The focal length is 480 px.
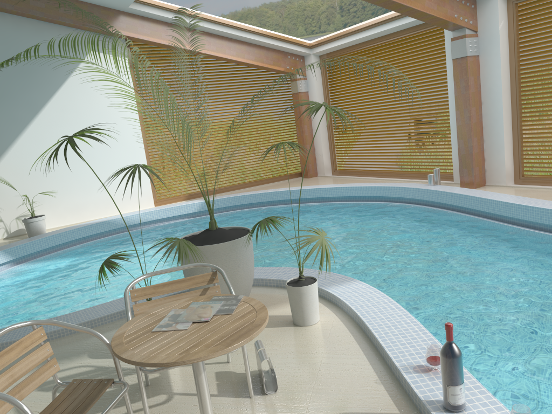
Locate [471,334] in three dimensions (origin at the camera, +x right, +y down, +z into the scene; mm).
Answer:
(1529, 995, 3730)

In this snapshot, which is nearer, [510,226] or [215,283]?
[215,283]

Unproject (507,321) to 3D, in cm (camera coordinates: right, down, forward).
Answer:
(187, 92, 387)

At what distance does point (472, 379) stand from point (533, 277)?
2605 millimetres

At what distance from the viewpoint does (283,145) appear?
379 centimetres

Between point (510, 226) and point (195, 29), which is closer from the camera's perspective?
point (510, 226)

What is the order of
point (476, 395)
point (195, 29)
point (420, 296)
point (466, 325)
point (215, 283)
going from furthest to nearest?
1. point (195, 29)
2. point (420, 296)
3. point (466, 325)
4. point (215, 283)
5. point (476, 395)

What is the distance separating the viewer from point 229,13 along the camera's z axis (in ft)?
55.9

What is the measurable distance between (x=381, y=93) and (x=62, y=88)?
6720mm

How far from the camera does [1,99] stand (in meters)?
9.06

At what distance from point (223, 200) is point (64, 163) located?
3.33 meters

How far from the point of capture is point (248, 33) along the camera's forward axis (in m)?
10.8

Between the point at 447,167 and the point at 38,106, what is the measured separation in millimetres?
12203

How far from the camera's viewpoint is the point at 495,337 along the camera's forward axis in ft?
11.9

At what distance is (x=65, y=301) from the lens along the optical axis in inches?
230

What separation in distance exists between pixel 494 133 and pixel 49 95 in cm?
831

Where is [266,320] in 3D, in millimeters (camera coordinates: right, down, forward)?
(-43, 495, 2085)

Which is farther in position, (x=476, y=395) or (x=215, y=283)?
(x=215, y=283)

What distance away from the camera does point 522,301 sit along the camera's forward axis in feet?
13.7

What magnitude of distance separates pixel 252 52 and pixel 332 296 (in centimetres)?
855

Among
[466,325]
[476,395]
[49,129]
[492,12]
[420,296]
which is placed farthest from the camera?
[49,129]

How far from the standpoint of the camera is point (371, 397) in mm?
2654

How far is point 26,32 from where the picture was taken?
9172 mm
